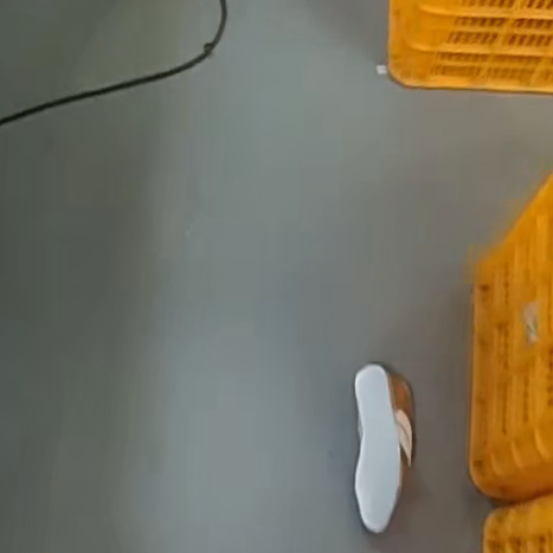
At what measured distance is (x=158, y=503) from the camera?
3.628 feet

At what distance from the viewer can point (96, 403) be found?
118.2 cm

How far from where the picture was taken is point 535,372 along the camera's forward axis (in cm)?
96.2

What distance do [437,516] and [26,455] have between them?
67.4cm

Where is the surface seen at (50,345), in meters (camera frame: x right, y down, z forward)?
(-0.386, 0.121, 1.218)

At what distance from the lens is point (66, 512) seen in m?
1.107

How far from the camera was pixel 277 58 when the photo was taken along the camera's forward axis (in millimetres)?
1461

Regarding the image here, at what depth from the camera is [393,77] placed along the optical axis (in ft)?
4.841

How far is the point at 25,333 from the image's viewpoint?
1.226 metres

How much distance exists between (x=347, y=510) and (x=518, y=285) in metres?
0.418

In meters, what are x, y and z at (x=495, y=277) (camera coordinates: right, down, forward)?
(0.356, 0.011, 1.214)

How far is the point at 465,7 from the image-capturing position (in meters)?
1.240

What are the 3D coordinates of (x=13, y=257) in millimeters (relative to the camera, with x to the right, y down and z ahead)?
(-463, -26, 1285)

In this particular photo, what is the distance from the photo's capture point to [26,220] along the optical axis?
131.2cm
